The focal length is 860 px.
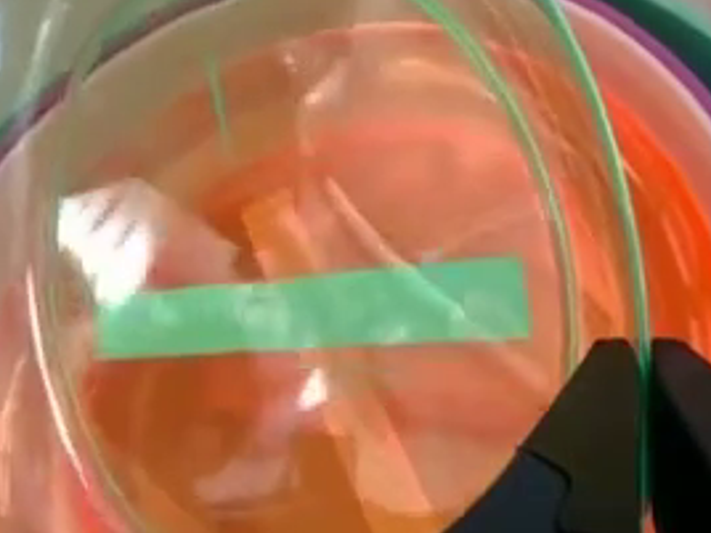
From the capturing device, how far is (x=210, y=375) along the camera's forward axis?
0.175 meters

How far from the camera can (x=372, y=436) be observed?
0.157 metres

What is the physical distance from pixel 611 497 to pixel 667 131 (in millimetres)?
106

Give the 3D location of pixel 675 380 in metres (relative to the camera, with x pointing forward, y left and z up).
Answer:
(0.086, -0.033, -0.012)

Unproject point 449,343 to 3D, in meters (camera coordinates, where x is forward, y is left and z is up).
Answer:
(0.156, -0.017, -0.014)

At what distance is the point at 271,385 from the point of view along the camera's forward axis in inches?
6.63

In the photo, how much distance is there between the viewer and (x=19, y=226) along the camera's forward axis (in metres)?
0.211

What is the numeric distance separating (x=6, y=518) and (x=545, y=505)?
0.148 m

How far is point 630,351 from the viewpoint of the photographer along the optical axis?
0.317ft

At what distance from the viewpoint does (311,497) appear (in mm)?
158

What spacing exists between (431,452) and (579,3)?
0.320 ft

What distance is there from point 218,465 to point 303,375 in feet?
0.074

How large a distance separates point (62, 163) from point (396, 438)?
0.354ft

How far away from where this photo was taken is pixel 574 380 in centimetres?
8.9

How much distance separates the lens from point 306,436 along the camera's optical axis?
0.162 m

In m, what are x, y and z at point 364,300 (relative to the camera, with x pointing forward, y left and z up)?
(0.166, -0.002, -0.006)

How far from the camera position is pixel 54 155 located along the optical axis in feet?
0.708
